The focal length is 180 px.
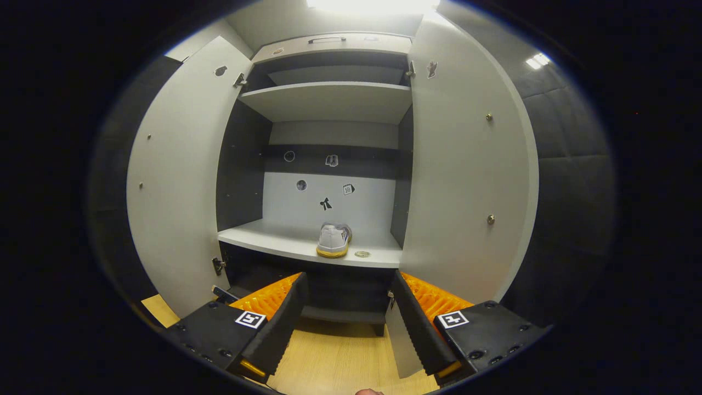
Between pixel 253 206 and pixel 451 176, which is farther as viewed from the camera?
pixel 253 206

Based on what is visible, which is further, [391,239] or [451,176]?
[391,239]

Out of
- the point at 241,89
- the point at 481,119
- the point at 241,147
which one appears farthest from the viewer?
the point at 241,147

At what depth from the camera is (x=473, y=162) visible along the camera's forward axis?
13.4cm

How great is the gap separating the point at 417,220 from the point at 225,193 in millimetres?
479

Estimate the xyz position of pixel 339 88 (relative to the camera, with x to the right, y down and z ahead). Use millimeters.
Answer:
(-33, -316, 345)

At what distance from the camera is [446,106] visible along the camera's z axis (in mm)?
173

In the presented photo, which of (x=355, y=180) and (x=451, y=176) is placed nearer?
(x=451, y=176)

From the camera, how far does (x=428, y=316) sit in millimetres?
74

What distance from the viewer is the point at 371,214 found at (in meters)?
0.610

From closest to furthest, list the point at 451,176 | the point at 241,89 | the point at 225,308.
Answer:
the point at 225,308 → the point at 451,176 → the point at 241,89

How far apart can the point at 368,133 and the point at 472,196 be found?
0.523 metres

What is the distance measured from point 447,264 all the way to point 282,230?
0.475 metres

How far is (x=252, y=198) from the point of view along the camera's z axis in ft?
1.794

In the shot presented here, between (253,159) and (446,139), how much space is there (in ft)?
1.861

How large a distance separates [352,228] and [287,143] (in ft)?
1.436

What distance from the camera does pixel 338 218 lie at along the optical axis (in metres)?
0.617

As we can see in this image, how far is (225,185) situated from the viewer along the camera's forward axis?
0.387 m

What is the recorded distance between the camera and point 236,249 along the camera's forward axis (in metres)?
0.430

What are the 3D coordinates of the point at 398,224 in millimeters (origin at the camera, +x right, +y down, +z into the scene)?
(134, 76, 492)

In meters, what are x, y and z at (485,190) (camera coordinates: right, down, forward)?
(0.112, -0.011, 0.116)

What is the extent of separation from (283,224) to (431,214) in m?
0.513

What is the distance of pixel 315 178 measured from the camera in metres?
0.608
